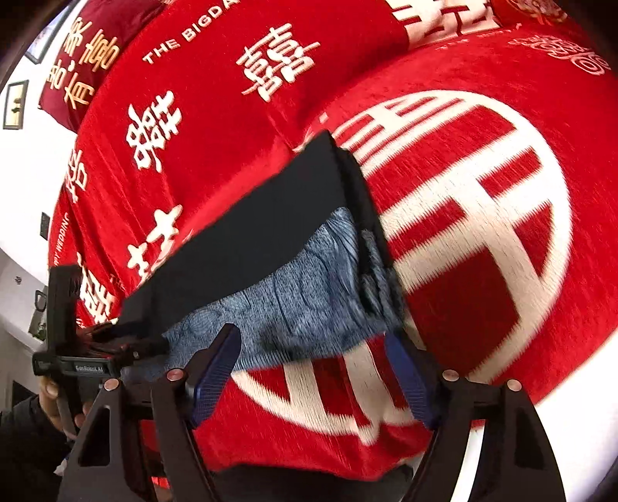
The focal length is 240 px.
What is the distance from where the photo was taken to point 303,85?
0.365 m

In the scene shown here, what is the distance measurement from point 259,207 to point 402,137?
0.124 meters

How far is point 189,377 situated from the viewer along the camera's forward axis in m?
0.074

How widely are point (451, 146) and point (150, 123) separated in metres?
0.611

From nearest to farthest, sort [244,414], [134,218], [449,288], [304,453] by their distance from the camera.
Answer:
1. [449,288]
2. [304,453]
3. [244,414]
4. [134,218]

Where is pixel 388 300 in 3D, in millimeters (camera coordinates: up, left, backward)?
(-18, -38, -113)

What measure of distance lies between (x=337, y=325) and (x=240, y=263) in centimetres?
8.9

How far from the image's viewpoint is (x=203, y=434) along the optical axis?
16.1 centimetres

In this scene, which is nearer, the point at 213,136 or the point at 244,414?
the point at 244,414

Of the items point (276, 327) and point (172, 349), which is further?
point (172, 349)

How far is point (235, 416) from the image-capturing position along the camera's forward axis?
15.3cm

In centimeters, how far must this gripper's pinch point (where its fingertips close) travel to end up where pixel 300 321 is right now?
1.0

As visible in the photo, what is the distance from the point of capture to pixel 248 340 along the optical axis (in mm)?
151

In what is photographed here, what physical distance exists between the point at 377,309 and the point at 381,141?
134mm

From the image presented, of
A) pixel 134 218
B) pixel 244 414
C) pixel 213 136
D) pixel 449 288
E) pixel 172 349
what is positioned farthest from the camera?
pixel 134 218

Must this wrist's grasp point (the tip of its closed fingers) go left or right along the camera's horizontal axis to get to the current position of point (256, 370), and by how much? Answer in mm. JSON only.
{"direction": "left", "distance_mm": 39}

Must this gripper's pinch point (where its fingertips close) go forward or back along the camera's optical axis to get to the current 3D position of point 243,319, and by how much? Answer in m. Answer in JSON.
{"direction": "forward", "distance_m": 0.028}

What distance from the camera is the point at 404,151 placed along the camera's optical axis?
144 millimetres

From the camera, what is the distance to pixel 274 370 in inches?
5.69

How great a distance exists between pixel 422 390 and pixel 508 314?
53mm

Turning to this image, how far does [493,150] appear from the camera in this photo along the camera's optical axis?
3.78 inches

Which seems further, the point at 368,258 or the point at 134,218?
the point at 134,218

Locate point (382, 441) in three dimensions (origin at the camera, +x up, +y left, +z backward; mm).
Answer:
(-101, -40, -102)

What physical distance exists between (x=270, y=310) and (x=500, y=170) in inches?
6.30

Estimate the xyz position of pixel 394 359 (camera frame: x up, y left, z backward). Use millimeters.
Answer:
(-43, -38, -97)

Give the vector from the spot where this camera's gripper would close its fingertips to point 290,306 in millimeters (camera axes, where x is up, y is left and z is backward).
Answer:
(11, 13, -11)

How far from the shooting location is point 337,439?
0.383ft
